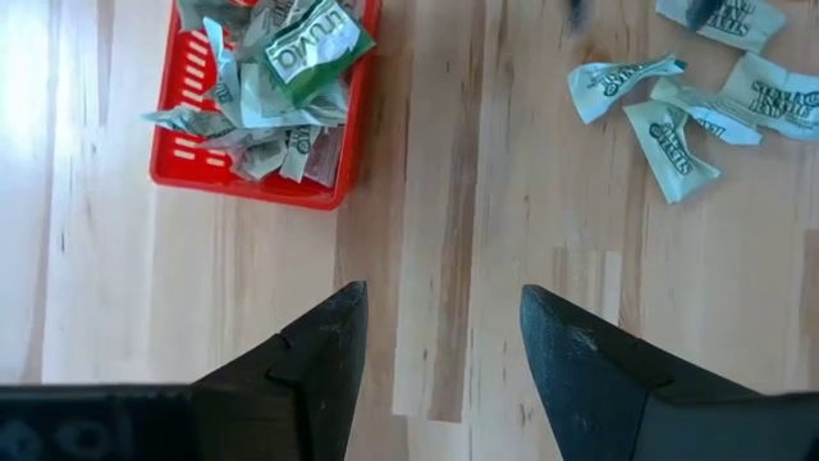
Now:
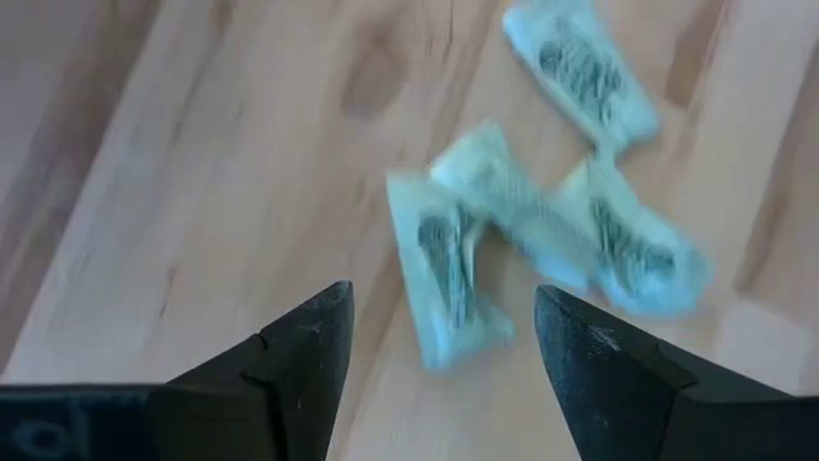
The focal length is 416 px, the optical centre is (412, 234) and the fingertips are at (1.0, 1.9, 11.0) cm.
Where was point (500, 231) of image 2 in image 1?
[696, 121]
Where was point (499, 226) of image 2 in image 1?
[694, 118]
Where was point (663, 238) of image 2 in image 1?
[815, 86]
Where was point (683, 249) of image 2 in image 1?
out of view
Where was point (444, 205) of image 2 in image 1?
[661, 112]
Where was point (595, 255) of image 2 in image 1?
[765, 114]
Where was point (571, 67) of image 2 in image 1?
[710, 13]
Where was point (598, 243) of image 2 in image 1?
[765, 106]
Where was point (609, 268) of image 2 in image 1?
[779, 117]
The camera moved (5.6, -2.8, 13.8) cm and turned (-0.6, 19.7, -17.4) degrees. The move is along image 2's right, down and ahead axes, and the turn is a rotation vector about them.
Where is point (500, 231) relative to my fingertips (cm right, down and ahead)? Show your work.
In image 1: (696, 121)
Lens distortion: small
Without the rotation = (696, 121) rotated by (0.6, -19.7, 17.4) degrees = (540, 191)
Parallax in x = 540 - 500 = 40 px
Pixels from centre = 540 - 412 = 128 px
Depth = (focal length * move right - pixels from centre * move ahead) / parallax = (416 * 5.6 - 128 * 13.8) / 40 = (2329.6 - 1766.4) / 40 = 563.2 / 40 = 14.1 cm
Right of the camera = (x - centre x) * depth / focal length = (500 - 412) * 14.1 / 416 = 3.0 cm
Down from the camera = (y - centre y) * depth / focal length = (231 - 234) * 14.1 / 416 = -0.1 cm
From the fingertips = (right, down, depth) - fingertips = (3.0, -0.1, 14.1) - (1.0, 1.9, 11.0) = (2.0, -2.0, 3.1) cm
Between the fingers? no
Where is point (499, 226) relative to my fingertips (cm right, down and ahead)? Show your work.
In image 1: (694, 118)
Lens distortion: small, but the parallax is too slight for a reliable depth
Estimated depth: about 13.5 cm
Right of the camera = (x - centre x) * depth / focal length = (499 - 412) * 13.5 / 416 = 2.8 cm
Down from the camera = (y - centre y) * depth / focal length = (226 - 234) * 13.5 / 416 = -0.3 cm
From the fingertips = (right, down, depth) - fingertips = (2.8, -0.3, 13.5) - (1.0, 1.9, 11.0) = (1.8, -2.2, 2.5) cm
Between the fingers? no
